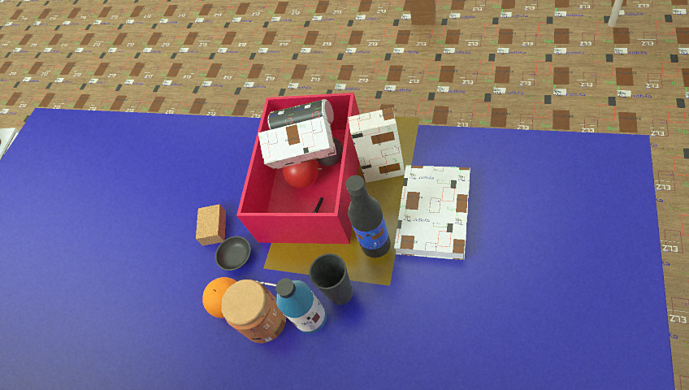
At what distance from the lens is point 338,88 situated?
215.2 centimetres

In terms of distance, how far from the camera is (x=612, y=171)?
958mm

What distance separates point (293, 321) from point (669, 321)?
3.872 ft

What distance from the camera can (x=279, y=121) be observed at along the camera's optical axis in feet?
3.355

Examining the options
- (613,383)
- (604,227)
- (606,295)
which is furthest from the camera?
(604,227)

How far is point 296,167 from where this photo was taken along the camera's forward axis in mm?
1021

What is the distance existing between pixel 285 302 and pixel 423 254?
29.2 centimetres

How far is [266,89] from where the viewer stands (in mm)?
2241

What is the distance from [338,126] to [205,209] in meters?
0.354

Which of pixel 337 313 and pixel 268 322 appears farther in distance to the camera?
pixel 337 313

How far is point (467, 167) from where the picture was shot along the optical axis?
99.4cm

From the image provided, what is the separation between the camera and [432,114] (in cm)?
197.2

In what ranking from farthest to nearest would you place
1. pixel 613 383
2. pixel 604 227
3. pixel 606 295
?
1. pixel 604 227
2. pixel 606 295
3. pixel 613 383

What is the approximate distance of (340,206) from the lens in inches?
36.16

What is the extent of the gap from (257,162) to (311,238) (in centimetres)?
19.6

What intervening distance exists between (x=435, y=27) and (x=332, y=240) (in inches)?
61.94

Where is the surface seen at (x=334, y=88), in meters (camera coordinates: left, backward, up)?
(0.045, -2.160, 0.474)

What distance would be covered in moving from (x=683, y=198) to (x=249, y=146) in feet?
4.593

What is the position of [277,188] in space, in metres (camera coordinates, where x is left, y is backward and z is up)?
(0.151, -1.098, 0.016)

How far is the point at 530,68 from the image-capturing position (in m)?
1.992

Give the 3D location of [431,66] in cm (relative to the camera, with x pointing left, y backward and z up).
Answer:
(-37.8, -211.0, 55.8)

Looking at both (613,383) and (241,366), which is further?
(241,366)
